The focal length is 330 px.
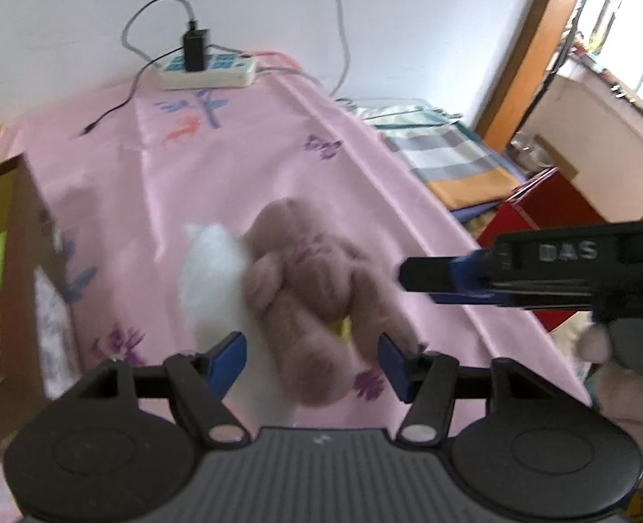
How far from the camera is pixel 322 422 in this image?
21.7 cm

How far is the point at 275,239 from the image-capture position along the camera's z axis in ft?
0.743

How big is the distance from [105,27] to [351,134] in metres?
0.480

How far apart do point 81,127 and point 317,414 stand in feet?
1.668

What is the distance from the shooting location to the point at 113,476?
0.040 meters

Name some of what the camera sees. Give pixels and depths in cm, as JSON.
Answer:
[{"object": "white power strip", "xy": [207, 75], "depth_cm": 45.1}, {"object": "red box", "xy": [547, 212], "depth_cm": 56.0}]

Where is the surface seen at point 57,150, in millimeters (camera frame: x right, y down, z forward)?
(-382, -158, 337)

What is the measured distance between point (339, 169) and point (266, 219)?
0.585 feet

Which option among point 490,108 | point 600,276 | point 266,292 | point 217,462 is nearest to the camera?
point 217,462

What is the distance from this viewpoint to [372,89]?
32.48 inches

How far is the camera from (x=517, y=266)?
0.343 ft

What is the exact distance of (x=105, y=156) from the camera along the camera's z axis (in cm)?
34.2

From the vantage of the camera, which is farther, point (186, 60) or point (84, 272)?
point (186, 60)

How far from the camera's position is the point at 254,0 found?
0.475m

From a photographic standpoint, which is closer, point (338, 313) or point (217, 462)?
point (217, 462)

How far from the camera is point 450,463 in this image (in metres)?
0.051

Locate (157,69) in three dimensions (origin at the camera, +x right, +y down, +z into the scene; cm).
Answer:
(-30.7, -35.7, 47.8)

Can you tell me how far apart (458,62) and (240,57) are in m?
0.778
